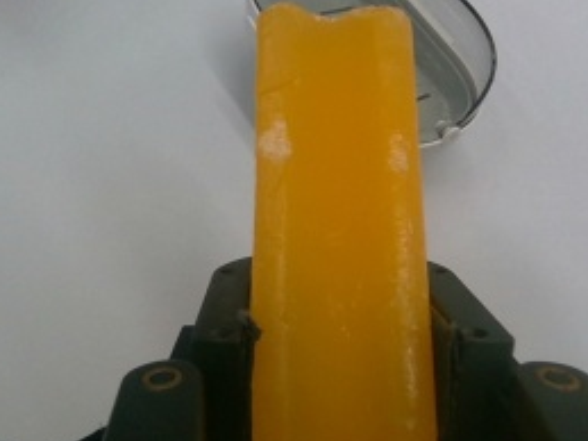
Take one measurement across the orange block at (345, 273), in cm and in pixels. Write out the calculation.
Physical size ≈ 2.9 cm
Edges: (253, 273), (425, 273)
Apparent size = 425 − 253 = 172 px
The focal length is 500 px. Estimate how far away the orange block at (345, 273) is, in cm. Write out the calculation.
Depth = focal length × physical size ÷ apparent size = 500 × 2.9 ÷ 172 = 8.4 cm
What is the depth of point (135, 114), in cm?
26.7
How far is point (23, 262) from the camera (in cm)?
24.1
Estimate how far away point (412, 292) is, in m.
0.082
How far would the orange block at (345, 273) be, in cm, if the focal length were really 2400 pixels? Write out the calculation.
Depth = focal length × physical size ÷ apparent size = 2400 × 2.9 ÷ 172 = 40.5 cm
